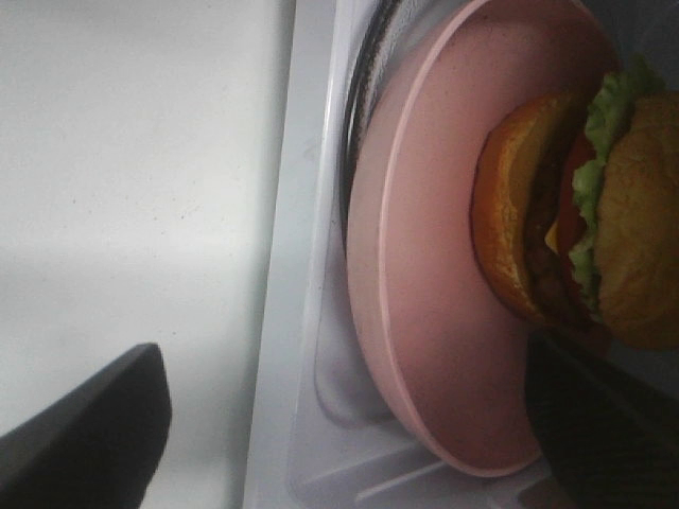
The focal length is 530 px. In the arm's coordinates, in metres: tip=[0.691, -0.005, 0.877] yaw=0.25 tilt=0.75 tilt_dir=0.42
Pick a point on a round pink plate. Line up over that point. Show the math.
Round pink plate: pixel (424, 266)
Where the gripper would land: (139, 267)
Gap right in the image ≈ 0.099 m
Gap up in the image ≈ -0.008 m
Image right, in the arm's axes = (cos(yaw), sin(yaw)) = (cos(0.25), sin(0.25)) = (0.969, 0.247)
Image up, in the arm's axes = (-sin(yaw), cos(yaw)) = (-0.247, 0.969)
Move = gap right · image right + gap up · image up = 0.099 · (0.969, 0.247) + (-0.008) · (-0.247, 0.969) = (0.098, 0.017) m
Goal = tip + move = (0.691, -0.005) + (0.098, 0.017) = (0.789, 0.012) m
Length of the move = √(0.098² + 0.017²) = 0.099 m
Lined up already (within 0.02 m)? 0.099 ≥ 0.02, so no
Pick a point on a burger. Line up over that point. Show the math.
Burger: pixel (594, 203)
Where the gripper would land: (139, 267)
Gap right in the image ≈ 0.120 m
Gap up in the image ≈ 0.025 m
Image right, in the arm's axes = (cos(yaw), sin(yaw)) = (cos(0.25), sin(0.25)) = (0.969, 0.247)
Image up, in the arm's axes = (-sin(yaw), cos(yaw)) = (-0.247, 0.969)
Move = gap right · image right + gap up · image up = 0.120 · (0.969, 0.247) + 0.025 · (-0.247, 0.969) = (0.110, 0.054) m
Goal = tip + move = (0.691, -0.005) + (0.110, 0.054) = (0.801, 0.049) m
Length of the move = √(0.110² + 0.054²) = 0.123 m
Lined up already (within 0.02 m)? 0.123 ≥ 0.02, so no
